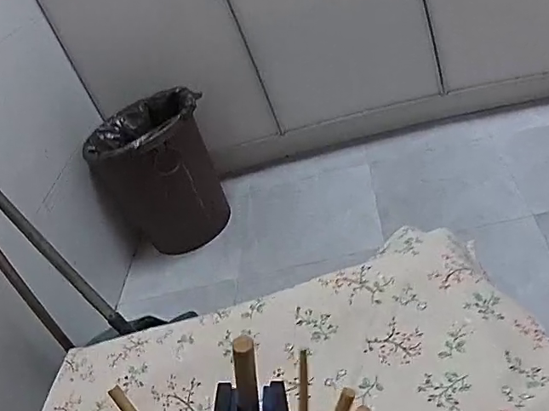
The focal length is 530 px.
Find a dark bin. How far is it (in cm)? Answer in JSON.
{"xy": [148, 156], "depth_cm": 101.5}
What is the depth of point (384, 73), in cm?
112.2
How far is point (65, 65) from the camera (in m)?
1.111
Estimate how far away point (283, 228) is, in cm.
113.9
